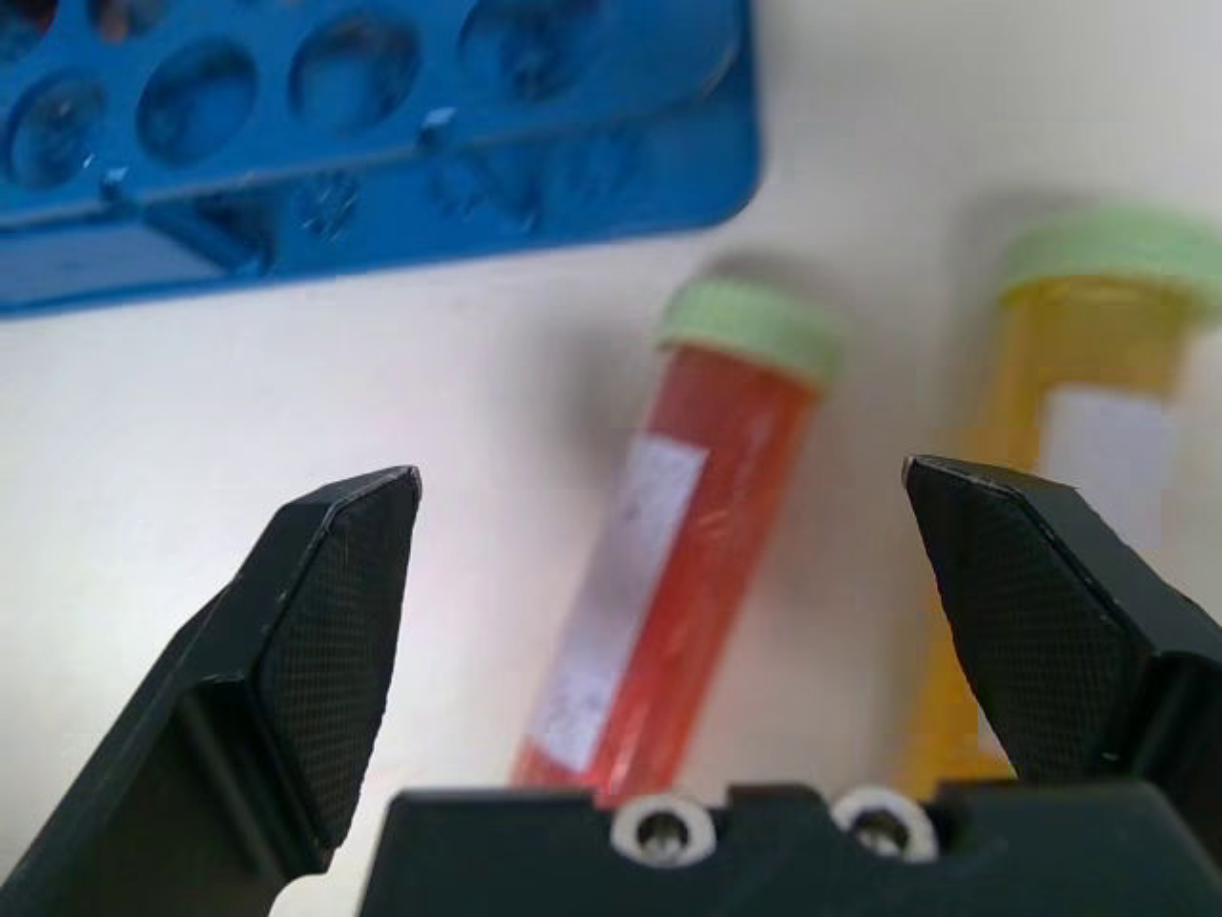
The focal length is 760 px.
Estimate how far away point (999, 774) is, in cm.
9.9
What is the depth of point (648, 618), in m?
0.122
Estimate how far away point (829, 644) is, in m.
0.135
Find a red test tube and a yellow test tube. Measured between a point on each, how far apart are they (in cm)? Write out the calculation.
Red test tube: at (671, 575), depth ≈ 12.3 cm
Yellow test tube: at (1070, 421), depth ≈ 11.4 cm
Offset in the image plane ≈ 6.5 cm
Depth offset = 12.3 − 11.4 = 0.9 cm
Straight-line distance = √(offset in the image plane² + depth offset²) = √(6.5² + 0.9²) = 6.6 cm
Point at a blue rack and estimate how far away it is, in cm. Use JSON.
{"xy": [575, 163], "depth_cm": 15.5}
